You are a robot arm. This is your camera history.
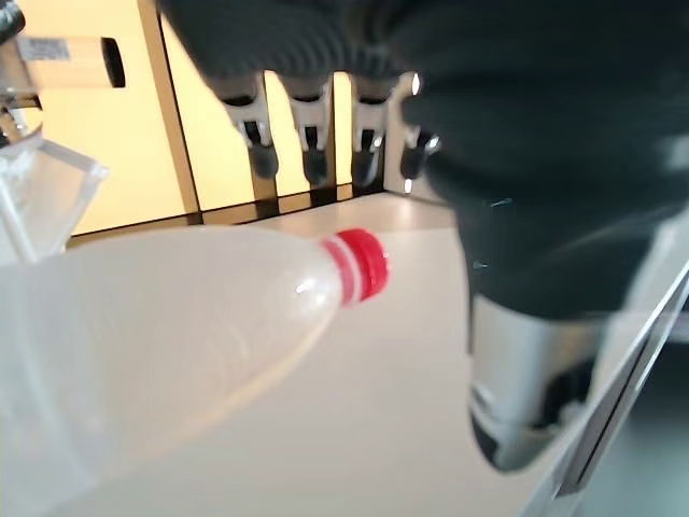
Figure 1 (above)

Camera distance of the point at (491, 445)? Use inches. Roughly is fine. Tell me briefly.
Roughly 4 inches from the viewpoint.

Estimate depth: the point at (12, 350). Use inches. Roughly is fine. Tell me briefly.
Close to 3 inches.

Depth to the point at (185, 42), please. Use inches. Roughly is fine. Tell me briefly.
Roughly 3 inches from the viewpoint.

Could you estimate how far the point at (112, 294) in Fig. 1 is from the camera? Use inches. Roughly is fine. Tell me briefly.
About 3 inches.

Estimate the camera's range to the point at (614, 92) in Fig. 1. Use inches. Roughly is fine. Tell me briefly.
Looks like 2 inches.

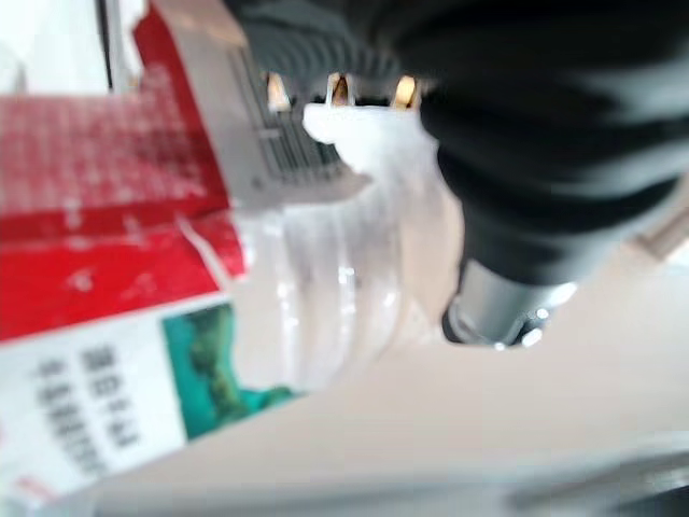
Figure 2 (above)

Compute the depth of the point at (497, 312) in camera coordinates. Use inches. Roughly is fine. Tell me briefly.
The point at (497, 312) sits about 3 inches away.

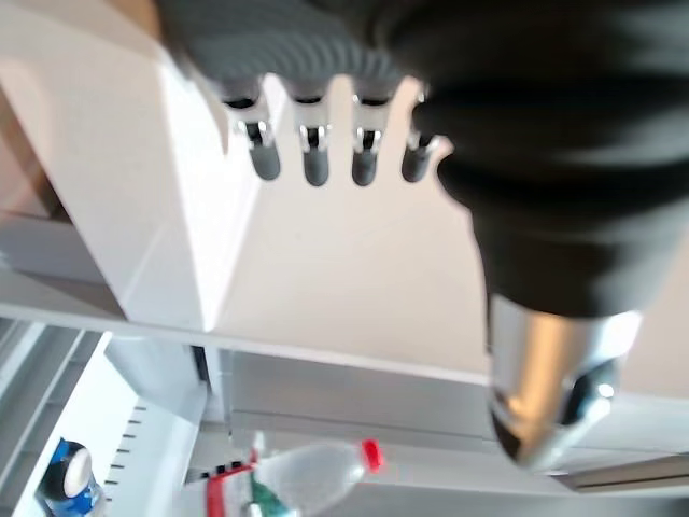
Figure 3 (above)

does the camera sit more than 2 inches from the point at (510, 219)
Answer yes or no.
yes

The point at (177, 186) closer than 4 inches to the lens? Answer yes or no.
no

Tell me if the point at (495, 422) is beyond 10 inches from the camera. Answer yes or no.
no

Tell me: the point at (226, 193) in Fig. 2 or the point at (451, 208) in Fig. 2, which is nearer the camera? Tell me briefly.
The point at (226, 193) in Fig. 2 is nearer.

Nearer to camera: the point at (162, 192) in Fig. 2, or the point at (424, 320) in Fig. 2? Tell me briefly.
Closer: the point at (162, 192) in Fig. 2

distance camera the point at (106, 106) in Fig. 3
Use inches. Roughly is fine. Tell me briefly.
About 4 inches from the camera.

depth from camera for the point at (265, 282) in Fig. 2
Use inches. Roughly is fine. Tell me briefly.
Depth: 3 inches.

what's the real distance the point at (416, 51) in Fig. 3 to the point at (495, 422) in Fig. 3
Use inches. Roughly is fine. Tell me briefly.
4 inches

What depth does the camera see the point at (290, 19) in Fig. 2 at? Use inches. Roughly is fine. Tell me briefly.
Maybe 3 inches.

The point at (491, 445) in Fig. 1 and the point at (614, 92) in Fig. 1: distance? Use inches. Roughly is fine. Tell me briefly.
Close to 4 inches.

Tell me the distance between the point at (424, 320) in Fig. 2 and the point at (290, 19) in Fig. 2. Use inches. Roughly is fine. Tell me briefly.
Just about 3 inches.

